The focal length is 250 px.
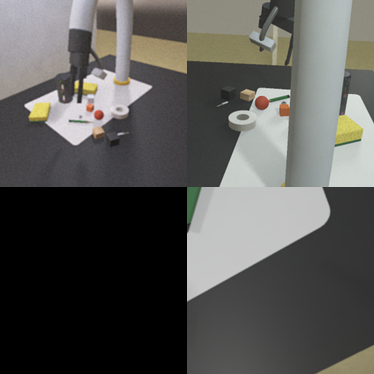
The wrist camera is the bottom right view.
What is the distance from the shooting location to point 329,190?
0.201 meters

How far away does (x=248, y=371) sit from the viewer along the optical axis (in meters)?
0.351

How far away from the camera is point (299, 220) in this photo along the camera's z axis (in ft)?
0.693

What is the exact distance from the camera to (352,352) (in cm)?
39.0

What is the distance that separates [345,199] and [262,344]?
0.196 metres

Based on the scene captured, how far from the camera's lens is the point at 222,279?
0.232m

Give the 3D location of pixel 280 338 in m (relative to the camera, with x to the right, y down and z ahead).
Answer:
(0.000, 0.074, 0.317)

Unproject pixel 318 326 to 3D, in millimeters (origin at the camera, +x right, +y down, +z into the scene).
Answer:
(48, 59, 320)

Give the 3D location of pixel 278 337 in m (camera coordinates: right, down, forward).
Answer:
(-0.003, 0.071, 0.314)

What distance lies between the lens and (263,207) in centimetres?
19.6

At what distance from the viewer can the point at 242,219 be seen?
0.651 feet

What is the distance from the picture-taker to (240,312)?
26.9 cm

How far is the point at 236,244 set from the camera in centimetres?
21.2
